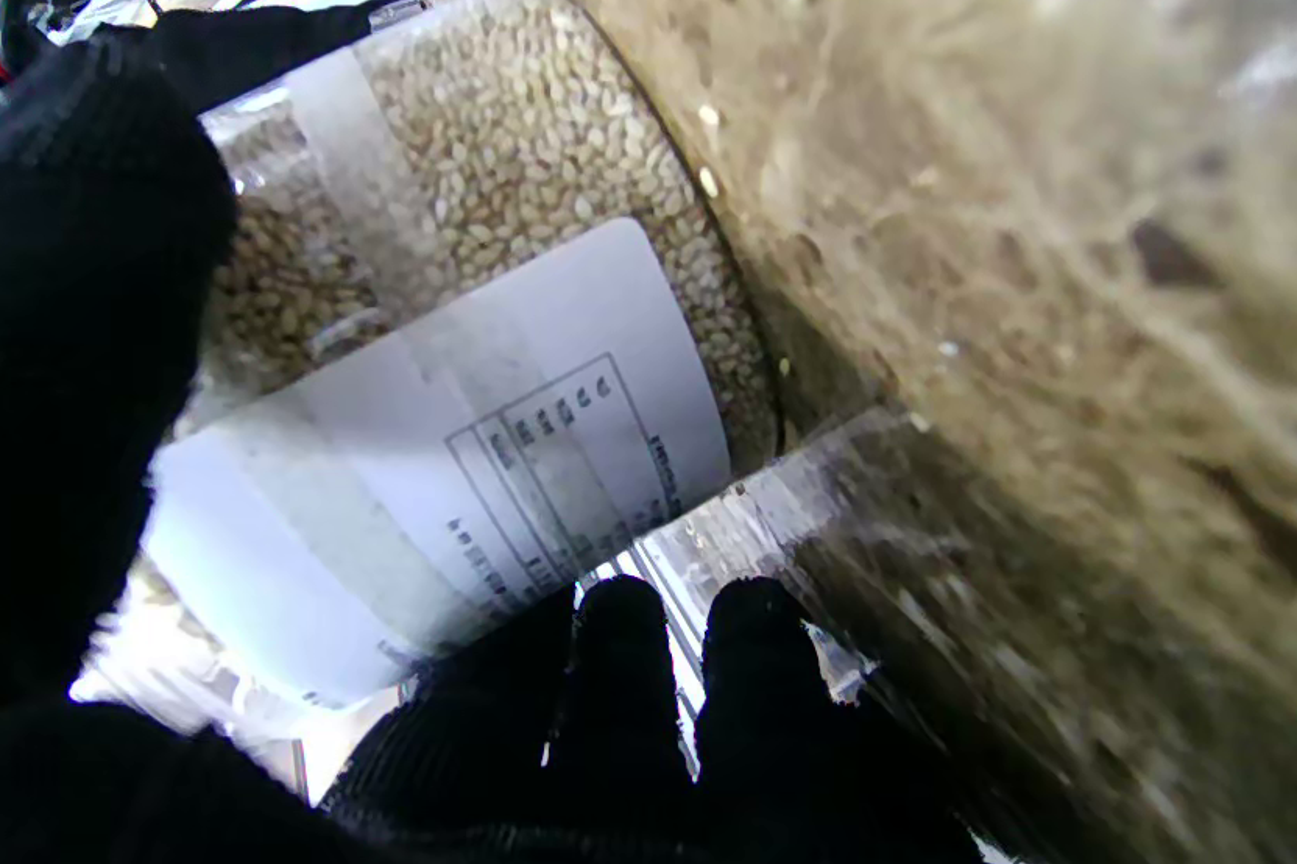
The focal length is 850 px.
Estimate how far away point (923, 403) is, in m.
0.073
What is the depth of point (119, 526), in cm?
6.1
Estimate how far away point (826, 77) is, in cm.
6.2
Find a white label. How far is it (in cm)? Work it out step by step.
Position in the image: (417, 487)
Endpoints: (192, 609), (695, 353)
Span in the image = √((695 - 192)² + (609 - 353)²) = 564 px
Real span ≈ 6.1 cm
Distance from the camera = focal length · real span / span in the image = 850 · 6.1 / 564 = 9.2 cm
